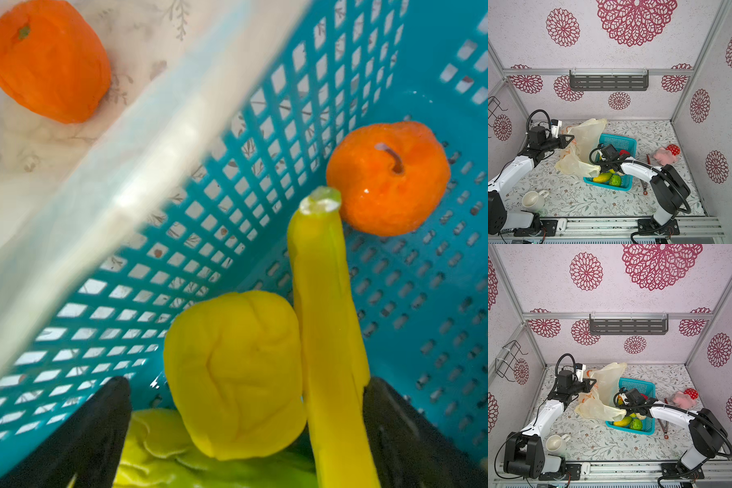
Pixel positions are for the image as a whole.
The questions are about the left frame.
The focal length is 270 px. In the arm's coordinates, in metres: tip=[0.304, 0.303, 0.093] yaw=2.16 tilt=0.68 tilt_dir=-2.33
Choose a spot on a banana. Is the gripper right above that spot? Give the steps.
Banana: pixel (323, 304)
Going straight down, the gripper lands at: (250, 380)
Error right in the picture: about 0.031 m
Error up in the picture: about 0.026 m
Picture right, in the arm's axes = (cos(yaw), sin(yaw)) = (cos(2.16), sin(2.16)) = (-0.556, 0.831)
Picture up, in the arm's axes = (-sin(yaw), cos(yaw)) = (-0.831, -0.556)
Move = error right * picture right + error up * picture up = 0.031 * (-0.556, 0.831) + 0.026 * (-0.831, -0.556) = (-0.039, 0.011) m
Goal = tip + move = (0.304, 0.303) + (-0.039, 0.011) = (0.265, 0.314) m
Distance to move = sqrt((-0.039)^2 + 0.011^2) = 0.041 m
Lined up (within 0.02 m)? 0.041 >= 0.02, so no
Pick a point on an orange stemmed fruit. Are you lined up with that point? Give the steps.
Orange stemmed fruit: pixel (388, 177)
Going straight down, the gripper lands at: (250, 380)
Error right in the picture: about 0.063 m
Error up in the picture: about 0.080 m
Picture right, in the arm's axes = (cos(yaw), sin(yaw)) = (cos(2.16), sin(2.16)) = (-0.556, 0.831)
Picture up, in the arm's axes = (-sin(yaw), cos(yaw)) = (-0.831, -0.556)
Move = error right * picture right + error up * picture up = 0.063 * (-0.556, 0.831) + 0.080 * (-0.831, -0.556) = (-0.102, 0.008) m
Goal = tip + move = (0.304, 0.303) + (-0.102, 0.008) = (0.202, 0.311) m
Distance to move = sqrt((-0.102)^2 + 0.008^2) = 0.102 m
Lined up (within 0.02 m)? 0.102 >= 0.02, so no
